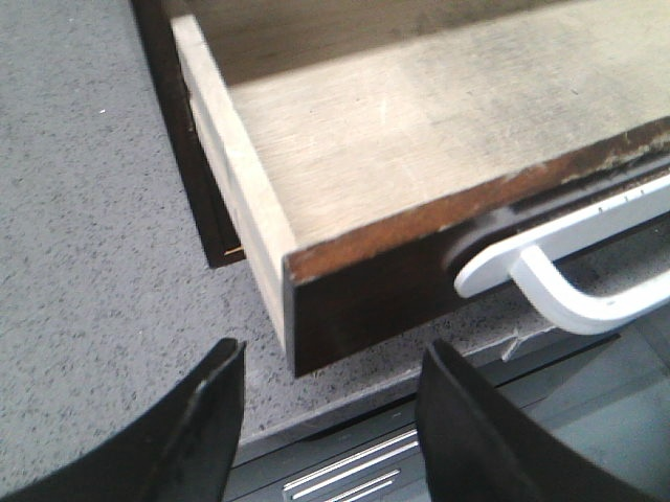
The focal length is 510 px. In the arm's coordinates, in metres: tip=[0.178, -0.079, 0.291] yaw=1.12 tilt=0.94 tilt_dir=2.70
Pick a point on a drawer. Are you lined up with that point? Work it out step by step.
Drawer: pixel (382, 138)
Spot straight below the gripper: (324, 490)
Gap right in the picture ≈ 0.024 m
Gap up in the picture ≈ 0.141 m
Picture right, in the arm's axes = (cos(yaw), sin(yaw)) = (cos(1.12), sin(1.12)) = (0.436, 0.900)
Picture up, in the arm's axes = (-sin(yaw), cos(yaw)) = (-0.900, 0.436)
Move = gap right · picture right + gap up · picture up = 0.024 · (0.436, 0.900) + 0.141 · (-0.900, 0.436) = (-0.116, 0.083) m
Target = tip + move = (0.178, -0.079) + (-0.116, 0.083) = (0.062, 0.004) m
Length of the move = √((-0.116)² + 0.083²) = 0.143 m
Lined up (within 0.02 m)? 0.143 ≥ 0.02, so no
